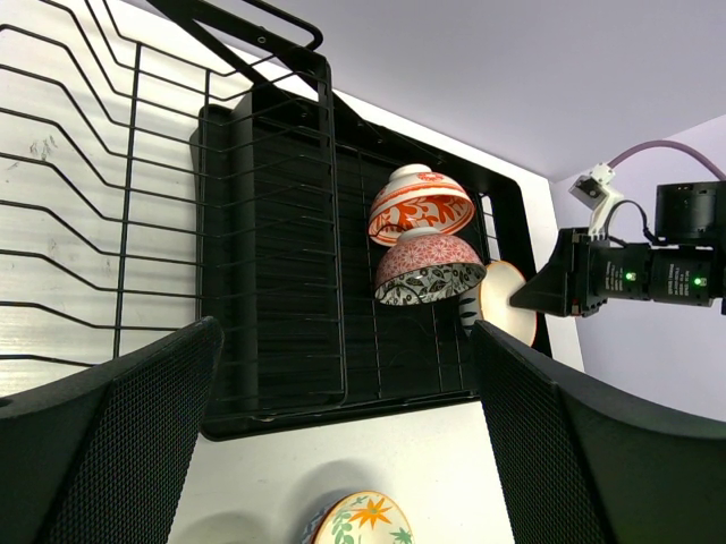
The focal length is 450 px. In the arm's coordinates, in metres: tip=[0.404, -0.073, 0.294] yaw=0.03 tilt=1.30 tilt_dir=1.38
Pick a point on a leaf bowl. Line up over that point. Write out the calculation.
Leaf bowl: pixel (361, 521)
Spot straight below the gripper: (136, 386)
Gap right in the picture: about 0.214 m
Gap up in the picture: about -0.114 m
Picture right, in the arm's axes = (cos(yaw), sin(yaw)) = (cos(0.03), sin(0.03)) = (1.000, 0.030)
Picture up, in the arm's axes = (-sin(yaw), cos(yaw)) = (-0.030, 1.000)
Move = gap right * picture right + gap up * picture up = 0.214 * (1.000, 0.030) + (-0.114) * (-0.030, 1.000) = (0.217, -0.108) m
New position = tip + move = (0.404, -0.073) + (0.217, -0.108) = (0.621, -0.181) m
Distance to move = sqrt(0.217^2 + (-0.108)^2) = 0.242 m
Lined up to begin with (within 0.02 m)? 0.242 >= 0.02, so no
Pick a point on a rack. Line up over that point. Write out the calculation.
Rack: pixel (272, 283)
Spot straight below the gripper: (136, 386)
Gap right in the picture: about 0.098 m
Gap up in the picture: about 0.101 m
Picture right, in the arm's axes = (cos(yaw), sin(yaw)) = (cos(0.03), sin(0.03)) = (1.000, 0.030)
Picture up, in the arm's axes = (-sin(yaw), cos(yaw)) = (-0.030, 1.000)
Move = gap right * picture right + gap up * picture up = 0.098 * (1.000, 0.030) + 0.101 * (-0.030, 1.000) = (0.095, 0.104) m
New position = tip + move = (0.404, -0.073) + (0.095, 0.104) = (0.499, 0.031) m
Distance to move = sqrt(0.095^2 + 0.104^2) = 0.141 m
Lined up to begin with (within 0.02 m)? 0.141 >= 0.02, so no
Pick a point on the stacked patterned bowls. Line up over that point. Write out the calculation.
Stacked patterned bowls: pixel (422, 232)
Spot straight below the gripper: (136, 386)
Gap right in the picture: about 0.215 m
Gap up in the picture: about 0.160 m
Picture right, in the arm's axes = (cos(yaw), sin(yaw)) = (cos(0.03), sin(0.03)) = (1.000, 0.030)
Picture up, in the arm's axes = (-sin(yaw), cos(yaw)) = (-0.030, 1.000)
Move = gap right * picture right + gap up * picture up = 0.215 * (1.000, 0.030) + 0.160 * (-0.030, 1.000) = (0.210, 0.166) m
New position = tip + move = (0.404, -0.073) + (0.210, 0.166) = (0.614, 0.093) m
Distance to move = sqrt(0.210^2 + 0.166^2) = 0.268 m
Lined up to begin with (within 0.02 m)? 0.268 >= 0.02, so no
